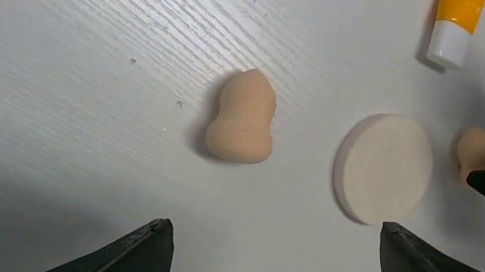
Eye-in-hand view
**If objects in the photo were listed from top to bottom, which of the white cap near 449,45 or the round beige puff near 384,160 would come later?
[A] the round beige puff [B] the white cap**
A

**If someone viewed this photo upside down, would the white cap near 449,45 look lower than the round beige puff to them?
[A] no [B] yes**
B

